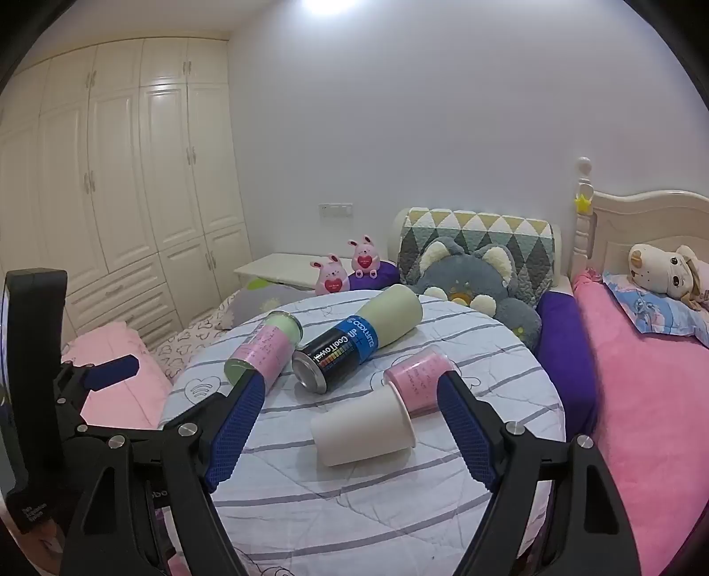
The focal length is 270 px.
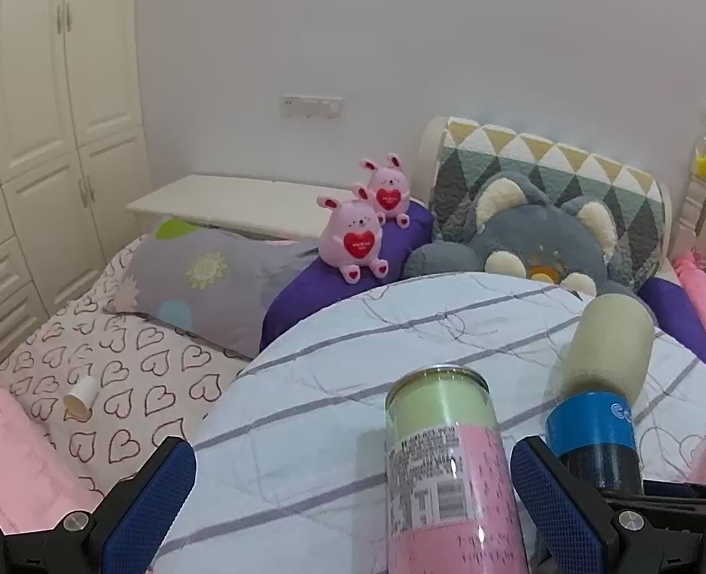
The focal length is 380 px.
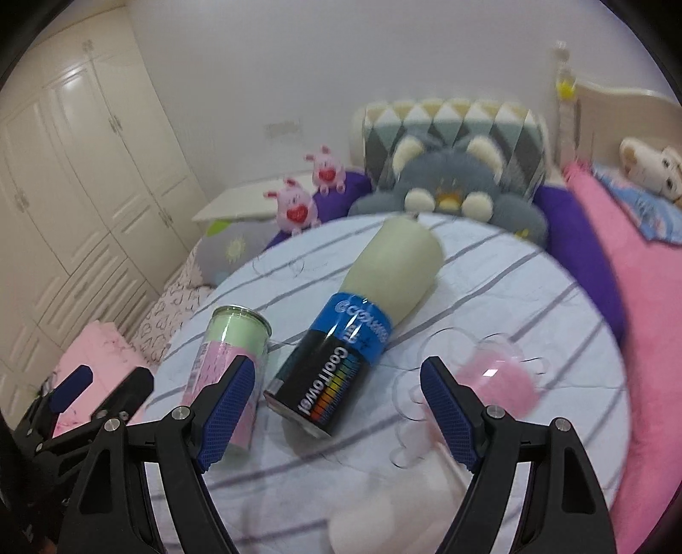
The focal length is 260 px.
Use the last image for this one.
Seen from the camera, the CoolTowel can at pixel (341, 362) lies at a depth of 18.8 centimeters.
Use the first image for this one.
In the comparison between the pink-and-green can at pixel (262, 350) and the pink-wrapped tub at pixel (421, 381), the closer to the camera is the pink-wrapped tub.
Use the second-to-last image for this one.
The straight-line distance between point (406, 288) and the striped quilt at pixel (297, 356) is 14.6 centimeters.
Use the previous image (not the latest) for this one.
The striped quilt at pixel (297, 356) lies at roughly 31.1 centimeters from the camera.
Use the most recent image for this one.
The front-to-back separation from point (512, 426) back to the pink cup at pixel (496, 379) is 7.4 centimeters.
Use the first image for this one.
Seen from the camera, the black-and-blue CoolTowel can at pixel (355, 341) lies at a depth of 35.9 centimeters.
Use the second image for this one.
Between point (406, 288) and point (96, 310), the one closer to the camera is point (406, 288).
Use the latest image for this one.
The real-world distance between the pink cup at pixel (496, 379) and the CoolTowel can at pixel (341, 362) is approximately 11.0 centimeters.
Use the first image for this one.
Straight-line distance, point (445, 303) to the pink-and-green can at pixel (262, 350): 35.9 centimeters.
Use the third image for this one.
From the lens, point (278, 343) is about 28.1 centimeters away.
